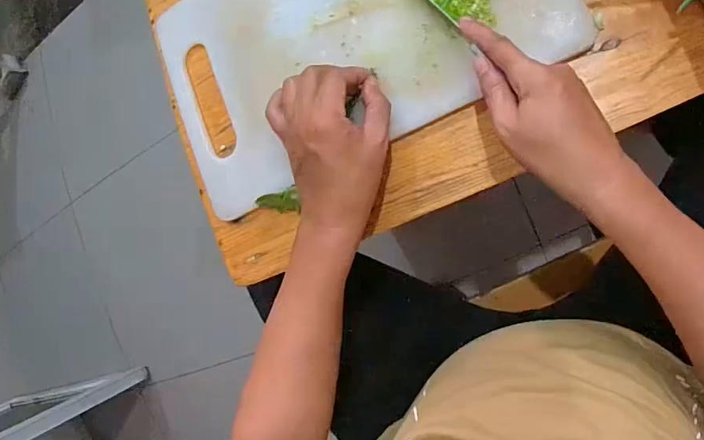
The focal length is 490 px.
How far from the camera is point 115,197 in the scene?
4.392ft

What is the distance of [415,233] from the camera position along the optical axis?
1065 millimetres

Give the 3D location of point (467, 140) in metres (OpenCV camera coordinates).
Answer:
(0.099, -0.069, 0.411)

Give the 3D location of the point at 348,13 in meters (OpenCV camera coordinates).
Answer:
(-0.006, -0.191, 0.424)

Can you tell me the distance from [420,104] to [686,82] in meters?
0.248

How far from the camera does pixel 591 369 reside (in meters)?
0.324

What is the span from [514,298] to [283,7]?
1.344 feet

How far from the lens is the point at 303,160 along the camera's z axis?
0.381 metres

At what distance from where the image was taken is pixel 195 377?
1332mm

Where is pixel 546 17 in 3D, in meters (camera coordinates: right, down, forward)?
(0.165, -0.174, 0.368)

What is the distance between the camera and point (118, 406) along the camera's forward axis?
1.386 m

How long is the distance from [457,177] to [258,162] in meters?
0.187

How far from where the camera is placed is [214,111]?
479 millimetres

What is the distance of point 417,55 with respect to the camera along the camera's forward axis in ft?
1.332

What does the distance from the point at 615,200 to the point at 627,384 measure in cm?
14.1

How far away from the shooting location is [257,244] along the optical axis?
18.83 inches
